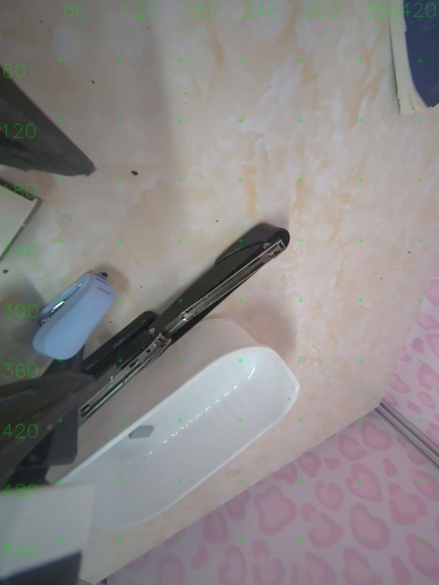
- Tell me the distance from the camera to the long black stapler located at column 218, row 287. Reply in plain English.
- The image puts the long black stapler located at column 218, row 287 at a depth of 218 millimeters.
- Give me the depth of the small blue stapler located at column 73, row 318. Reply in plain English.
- From where the picture was taken, the small blue stapler located at column 73, row 318 is about 170 millimeters away.
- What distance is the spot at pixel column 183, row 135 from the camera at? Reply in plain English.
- The distance from the camera to the spot at pixel column 183, row 135 is 168 millimeters.
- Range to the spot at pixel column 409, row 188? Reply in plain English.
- The spot at pixel column 409, row 188 has a depth from the camera of 296 millimeters.
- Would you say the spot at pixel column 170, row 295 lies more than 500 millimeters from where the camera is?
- No.
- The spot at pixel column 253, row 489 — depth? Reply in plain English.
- The depth of the spot at pixel column 253, row 489 is 646 millimeters.
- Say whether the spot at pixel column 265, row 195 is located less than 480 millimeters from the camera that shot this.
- Yes.
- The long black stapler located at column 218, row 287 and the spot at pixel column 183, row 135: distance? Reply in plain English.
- The spot at pixel column 183, row 135 lies at a distance from the long black stapler located at column 218, row 287 of about 121 millimeters.
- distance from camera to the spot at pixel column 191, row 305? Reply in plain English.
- The image puts the spot at pixel column 191, row 305 at a depth of 217 millimeters.
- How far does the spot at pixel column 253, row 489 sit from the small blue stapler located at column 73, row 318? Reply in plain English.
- Measured point to point, the small blue stapler located at column 73, row 318 and the spot at pixel column 253, row 489 are 686 millimeters apart.
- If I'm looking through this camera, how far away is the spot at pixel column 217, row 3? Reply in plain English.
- From where the picture was taken, the spot at pixel column 217, row 3 is about 136 millimeters away.
